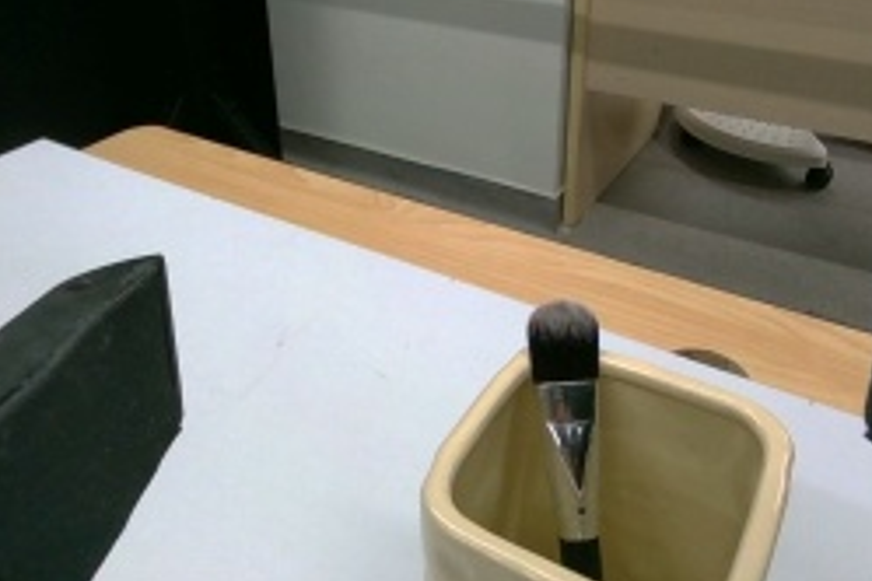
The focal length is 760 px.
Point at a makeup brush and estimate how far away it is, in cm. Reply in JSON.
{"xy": [562, 327], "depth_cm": 22.0}
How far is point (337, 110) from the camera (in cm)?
185.1
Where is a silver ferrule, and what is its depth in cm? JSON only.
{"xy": [565, 397], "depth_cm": 22.0}
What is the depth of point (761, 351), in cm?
41.8
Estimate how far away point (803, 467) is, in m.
0.324
